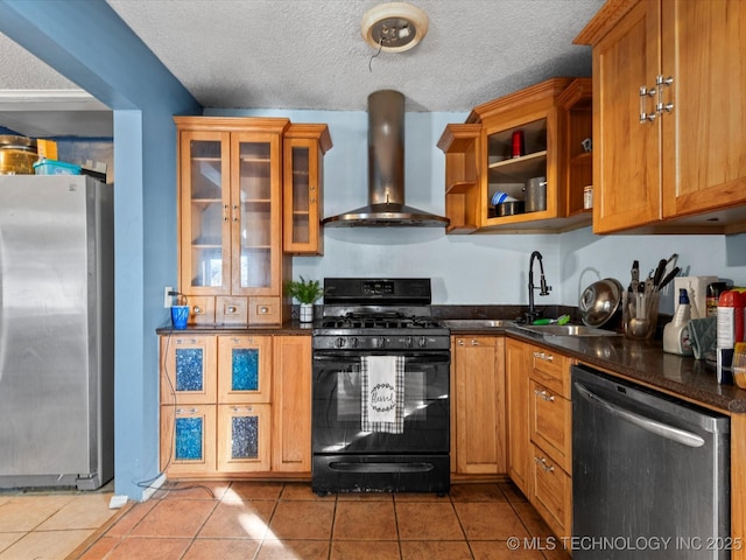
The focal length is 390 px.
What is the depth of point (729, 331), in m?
1.053
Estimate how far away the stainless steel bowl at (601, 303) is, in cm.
218.2
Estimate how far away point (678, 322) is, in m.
1.427
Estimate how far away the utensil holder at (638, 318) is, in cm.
175.6
